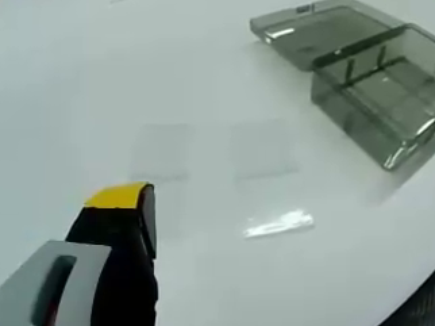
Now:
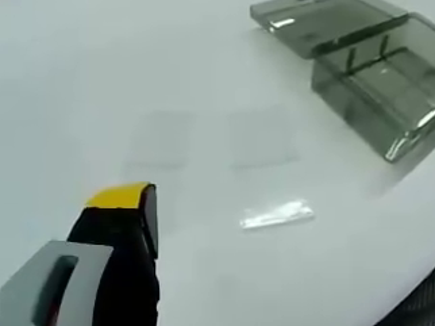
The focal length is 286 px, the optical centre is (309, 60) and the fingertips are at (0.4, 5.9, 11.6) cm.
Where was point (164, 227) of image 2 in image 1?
[166, 236]
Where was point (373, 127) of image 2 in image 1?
[371, 137]
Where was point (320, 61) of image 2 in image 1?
[319, 73]
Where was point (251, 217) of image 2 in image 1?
[254, 226]
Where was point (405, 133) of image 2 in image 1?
[403, 142]
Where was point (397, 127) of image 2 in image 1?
[394, 137]
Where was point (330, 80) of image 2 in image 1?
[329, 92]
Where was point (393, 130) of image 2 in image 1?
[390, 140]
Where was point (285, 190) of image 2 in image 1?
[285, 200]
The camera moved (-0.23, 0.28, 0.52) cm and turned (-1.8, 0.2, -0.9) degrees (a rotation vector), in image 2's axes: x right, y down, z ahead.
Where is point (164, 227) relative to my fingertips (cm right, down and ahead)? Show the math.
Same point in image 1: (166, 236)
Lens distortion: too large to triangulate
Estimated depth ≈ 14.9 cm
Right of the camera ≈ -9.7 cm
Down from the camera ≈ 11.2 cm
Offset = (right, down, depth) - fingertips = (-9.7, 11.2, 14.9) - (0.4, 5.9, 11.6) = (-10.1, 5.3, 3.3) cm
Would closing now pinch that exact spot? no
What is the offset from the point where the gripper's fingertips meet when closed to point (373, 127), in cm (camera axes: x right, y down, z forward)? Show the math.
Same point in image 1: (371, 137)
Lens distortion: small
With the camera's turn undone = (371, 137) rotated by (1.8, -0.2, 0.9) degrees = (368, 128)
Disparity in x = 368 - 373 = -5 px, too small to triangulate
Estimated depth ≈ 21.4 cm
Right of the camera ≈ 5.0 cm
Down from the camera ≈ 5.2 cm
Offset = (right, down, depth) - fingertips = (5.0, 5.2, 21.4) - (0.4, 5.9, 11.6) = (4.6, -0.7, 9.8) cm
Would closing now pinch that exact spot? no
